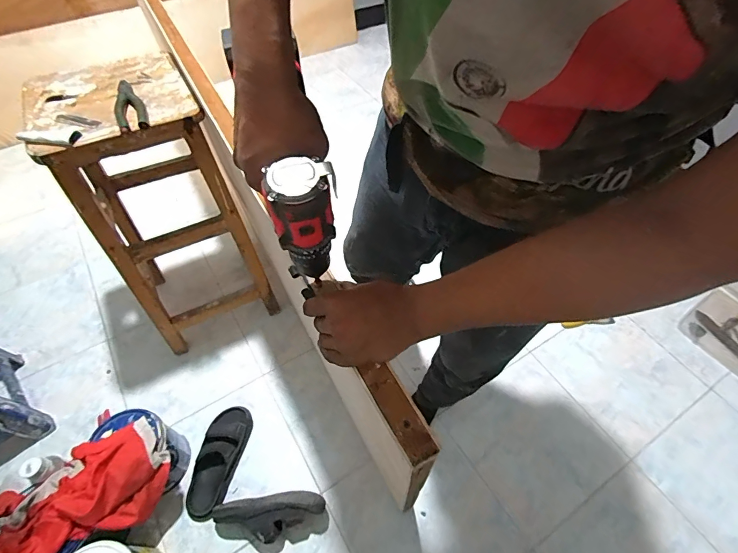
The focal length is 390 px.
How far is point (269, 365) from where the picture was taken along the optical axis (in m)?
1.286

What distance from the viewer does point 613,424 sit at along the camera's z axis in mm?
1201

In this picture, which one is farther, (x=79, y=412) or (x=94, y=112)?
(x=79, y=412)

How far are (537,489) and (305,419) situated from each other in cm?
68.5

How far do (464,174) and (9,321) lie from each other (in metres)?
1.663

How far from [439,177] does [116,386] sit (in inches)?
50.00

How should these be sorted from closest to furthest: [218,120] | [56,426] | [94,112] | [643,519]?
[218,120]
[94,112]
[643,519]
[56,426]

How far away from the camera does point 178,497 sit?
3.535 ft

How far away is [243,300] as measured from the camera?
1304 millimetres

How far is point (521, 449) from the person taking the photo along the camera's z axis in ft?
3.778

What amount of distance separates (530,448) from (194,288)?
1311 mm

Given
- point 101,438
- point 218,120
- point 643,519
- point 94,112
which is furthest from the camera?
point 643,519

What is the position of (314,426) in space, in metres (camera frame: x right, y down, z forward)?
(-0.164, 0.452, 1.186)

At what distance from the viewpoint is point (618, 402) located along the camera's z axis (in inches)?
48.65

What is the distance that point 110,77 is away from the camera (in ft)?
2.882

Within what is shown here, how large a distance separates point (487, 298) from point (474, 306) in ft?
0.053

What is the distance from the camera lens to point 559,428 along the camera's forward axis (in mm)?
1194

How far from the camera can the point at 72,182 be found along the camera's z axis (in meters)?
0.785

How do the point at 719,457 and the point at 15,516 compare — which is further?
the point at 719,457

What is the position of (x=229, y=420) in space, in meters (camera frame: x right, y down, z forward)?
(-0.409, 0.424, 1.158)

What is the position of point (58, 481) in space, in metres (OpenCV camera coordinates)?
(-0.703, 0.466, 0.895)

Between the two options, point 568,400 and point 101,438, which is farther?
point 568,400

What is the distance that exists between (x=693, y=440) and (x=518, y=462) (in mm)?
543
